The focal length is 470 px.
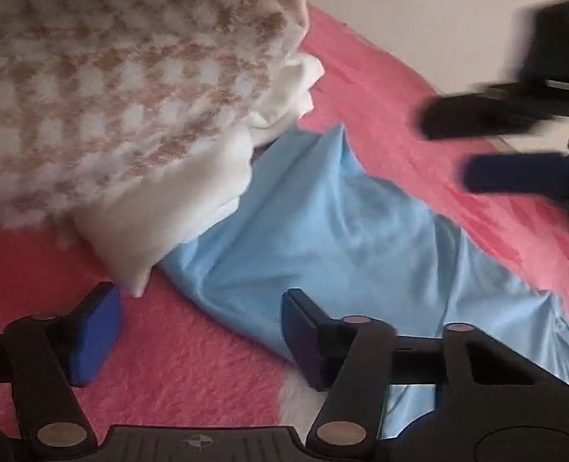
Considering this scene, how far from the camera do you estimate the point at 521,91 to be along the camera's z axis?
0.388 ft

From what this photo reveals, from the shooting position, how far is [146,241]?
15.1 cm

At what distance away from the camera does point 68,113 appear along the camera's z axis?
107 mm

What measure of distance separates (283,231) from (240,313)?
53 mm

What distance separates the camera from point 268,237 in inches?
8.11

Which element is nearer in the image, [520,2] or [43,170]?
[43,170]

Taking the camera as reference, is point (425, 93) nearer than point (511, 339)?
No

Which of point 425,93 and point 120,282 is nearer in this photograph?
point 120,282

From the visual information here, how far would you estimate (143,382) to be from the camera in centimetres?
13.8

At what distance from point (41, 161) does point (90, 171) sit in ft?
0.069

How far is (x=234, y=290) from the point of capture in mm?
178

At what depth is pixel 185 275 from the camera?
167mm

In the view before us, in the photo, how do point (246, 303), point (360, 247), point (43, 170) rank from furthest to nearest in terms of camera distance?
1. point (360, 247)
2. point (246, 303)
3. point (43, 170)

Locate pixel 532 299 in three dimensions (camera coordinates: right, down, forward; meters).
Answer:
(0.196, 0.056, 0.332)

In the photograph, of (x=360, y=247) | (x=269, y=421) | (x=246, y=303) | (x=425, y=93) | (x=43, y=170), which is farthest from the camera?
(x=425, y=93)

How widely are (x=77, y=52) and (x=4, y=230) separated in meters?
0.073

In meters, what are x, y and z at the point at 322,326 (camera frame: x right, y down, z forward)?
(0.009, 0.021, 0.104)

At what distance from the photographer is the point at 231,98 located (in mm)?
143

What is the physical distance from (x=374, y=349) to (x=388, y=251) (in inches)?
6.65

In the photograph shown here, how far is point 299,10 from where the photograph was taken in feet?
0.689

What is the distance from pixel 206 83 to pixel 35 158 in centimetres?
5.5

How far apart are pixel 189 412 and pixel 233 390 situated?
0.019 meters

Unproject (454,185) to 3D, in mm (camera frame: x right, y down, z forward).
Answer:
(156, -38, 411)
